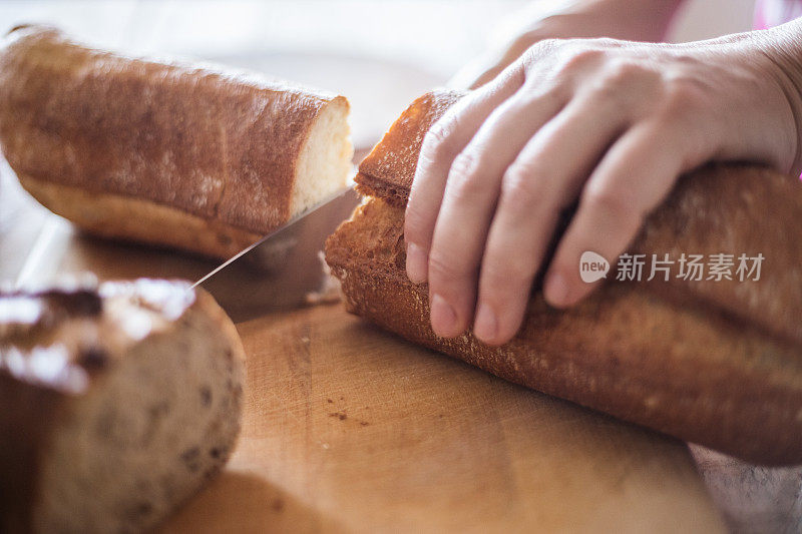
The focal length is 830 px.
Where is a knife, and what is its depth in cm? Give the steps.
Position in the image: (279, 261)
Edges: (223, 308), (359, 199)
Apparent size = √((359 - 223)² + (308 - 199)²) = 174 px
Actual size ≈ 7.0 cm
Depth = focal length · actual size / apparent size = 830 · 7.0 / 174 = 33.4 cm
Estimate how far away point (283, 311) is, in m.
0.34
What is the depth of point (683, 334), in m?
0.26
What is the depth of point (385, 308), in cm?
31.6
